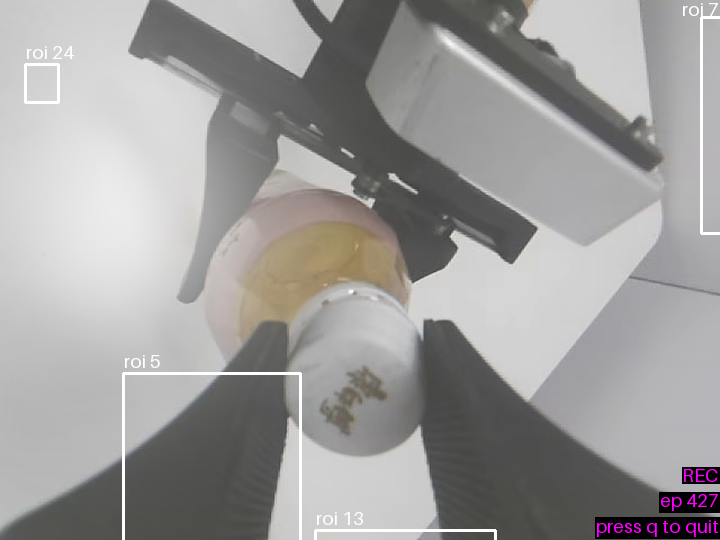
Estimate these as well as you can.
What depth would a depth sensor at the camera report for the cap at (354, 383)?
102 mm
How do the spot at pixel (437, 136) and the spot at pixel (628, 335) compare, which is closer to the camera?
The spot at pixel (437, 136)
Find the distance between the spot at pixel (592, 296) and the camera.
612 mm
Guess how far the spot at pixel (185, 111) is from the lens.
314 mm
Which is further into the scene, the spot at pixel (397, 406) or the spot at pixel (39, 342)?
The spot at pixel (39, 342)
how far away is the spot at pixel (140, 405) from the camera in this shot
322 mm
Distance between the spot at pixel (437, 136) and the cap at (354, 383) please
51 mm
